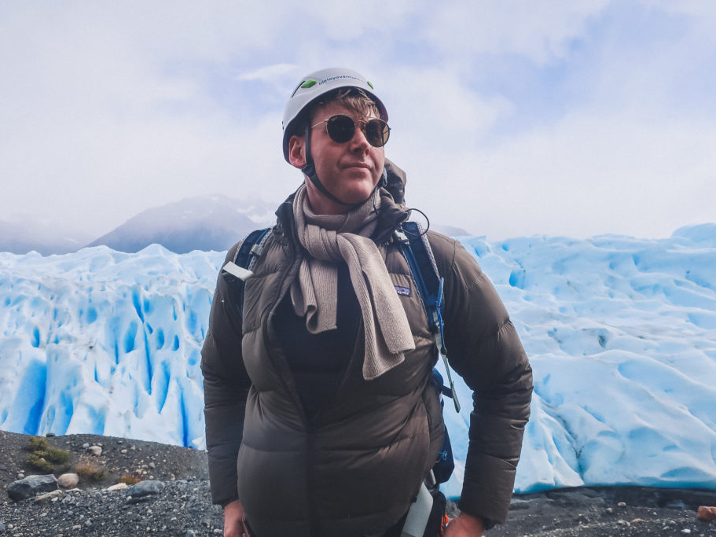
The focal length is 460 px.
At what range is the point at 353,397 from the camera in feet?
3.64

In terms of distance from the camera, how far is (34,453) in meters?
7.72

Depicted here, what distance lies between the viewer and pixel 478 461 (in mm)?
1261

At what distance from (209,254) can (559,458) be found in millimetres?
15462

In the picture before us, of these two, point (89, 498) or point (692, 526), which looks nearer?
point (692, 526)

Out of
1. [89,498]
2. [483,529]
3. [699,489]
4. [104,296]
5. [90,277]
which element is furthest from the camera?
[90,277]

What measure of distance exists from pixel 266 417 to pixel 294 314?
0.93ft

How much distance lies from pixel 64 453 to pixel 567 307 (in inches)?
470

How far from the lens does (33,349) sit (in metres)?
11.2

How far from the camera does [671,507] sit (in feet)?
17.7

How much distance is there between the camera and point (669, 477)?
19.1ft

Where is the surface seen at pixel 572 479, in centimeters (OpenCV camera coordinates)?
(295, 290, 632)

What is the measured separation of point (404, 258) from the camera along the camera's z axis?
1.26m

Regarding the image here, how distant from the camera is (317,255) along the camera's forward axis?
123 cm

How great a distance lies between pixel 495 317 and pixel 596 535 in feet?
14.1

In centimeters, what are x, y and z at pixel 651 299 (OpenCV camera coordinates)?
(809, 84, 1266)

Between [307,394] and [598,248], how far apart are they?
15.6 m

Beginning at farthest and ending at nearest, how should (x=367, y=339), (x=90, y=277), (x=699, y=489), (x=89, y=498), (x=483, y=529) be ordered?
(x=90, y=277) → (x=699, y=489) → (x=89, y=498) → (x=483, y=529) → (x=367, y=339)

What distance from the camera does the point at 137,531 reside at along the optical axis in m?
4.06

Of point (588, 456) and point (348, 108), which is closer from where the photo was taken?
point (348, 108)

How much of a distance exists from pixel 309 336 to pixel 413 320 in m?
0.27

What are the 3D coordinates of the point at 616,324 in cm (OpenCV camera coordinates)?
(604, 130, 1072)

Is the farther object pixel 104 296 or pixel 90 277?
pixel 90 277
